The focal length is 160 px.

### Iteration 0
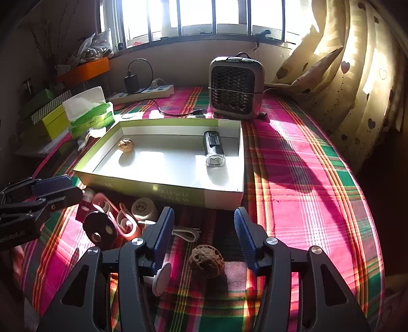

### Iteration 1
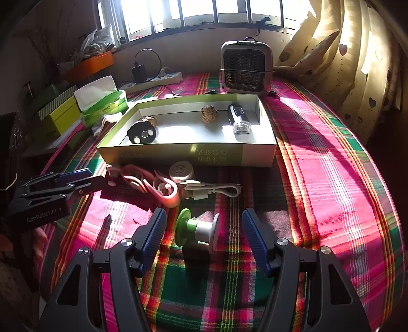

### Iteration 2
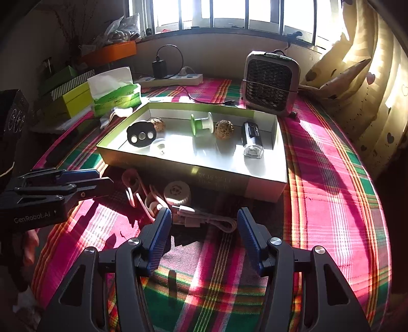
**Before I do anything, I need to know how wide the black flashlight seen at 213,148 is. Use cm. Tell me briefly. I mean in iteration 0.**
It's about 2.5 centimeters across.

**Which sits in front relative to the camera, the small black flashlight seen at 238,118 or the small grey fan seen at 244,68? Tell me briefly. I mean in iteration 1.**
The small black flashlight is closer.

